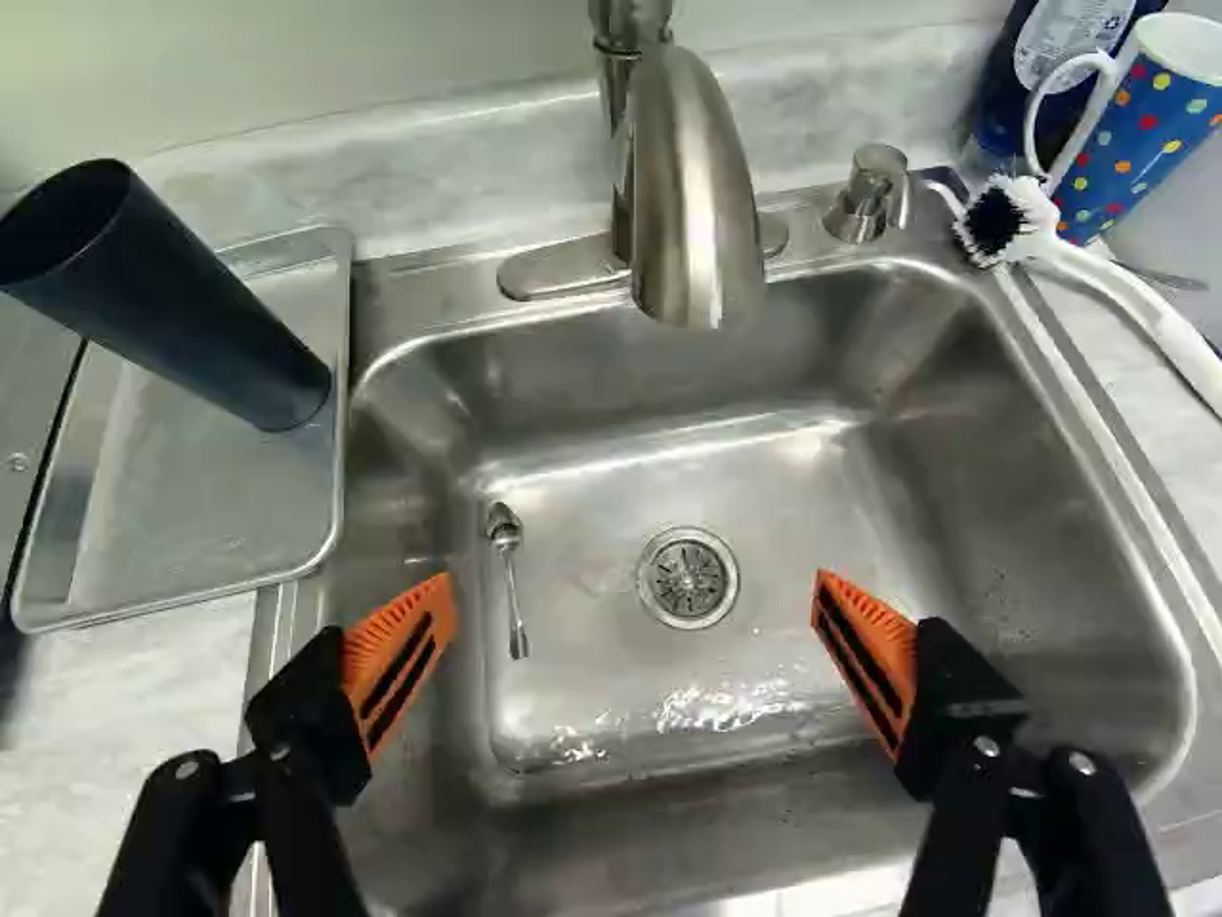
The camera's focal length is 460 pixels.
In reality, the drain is 10.3 centimeters wide.
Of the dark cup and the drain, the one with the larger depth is the drain.
